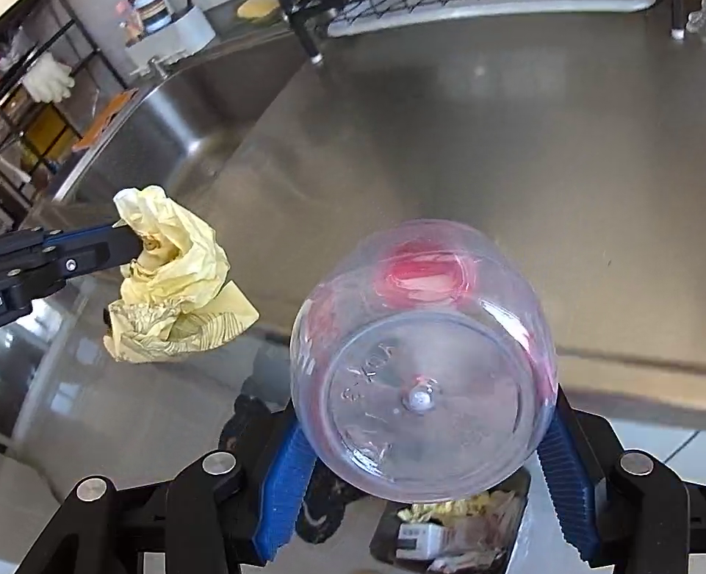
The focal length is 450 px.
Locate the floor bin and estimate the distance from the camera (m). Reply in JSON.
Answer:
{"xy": [461, 533], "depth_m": 0.607}

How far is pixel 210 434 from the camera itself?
4.341ft

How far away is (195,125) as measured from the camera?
93.3 centimetres

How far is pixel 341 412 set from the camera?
84 mm

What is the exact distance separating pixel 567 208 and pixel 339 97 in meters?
0.266

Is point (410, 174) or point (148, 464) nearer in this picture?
point (410, 174)

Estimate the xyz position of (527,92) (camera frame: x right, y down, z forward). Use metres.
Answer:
(0.133, -0.153, 0.311)

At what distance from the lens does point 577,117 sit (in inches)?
10.85

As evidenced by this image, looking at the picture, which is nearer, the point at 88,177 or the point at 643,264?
the point at 643,264

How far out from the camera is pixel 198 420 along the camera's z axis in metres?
1.377

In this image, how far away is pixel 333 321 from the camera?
8.8 centimetres

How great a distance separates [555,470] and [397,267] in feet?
0.180

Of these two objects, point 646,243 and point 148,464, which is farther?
point 148,464

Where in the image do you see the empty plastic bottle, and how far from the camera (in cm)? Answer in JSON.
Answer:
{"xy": [424, 350], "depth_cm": 7.9}

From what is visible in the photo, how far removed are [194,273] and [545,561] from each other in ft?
3.057

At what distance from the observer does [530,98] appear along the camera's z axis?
30.6 cm

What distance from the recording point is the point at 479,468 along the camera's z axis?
0.279 feet

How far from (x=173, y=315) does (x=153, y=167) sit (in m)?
0.862

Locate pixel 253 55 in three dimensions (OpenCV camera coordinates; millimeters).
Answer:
(-193, -412, 731)
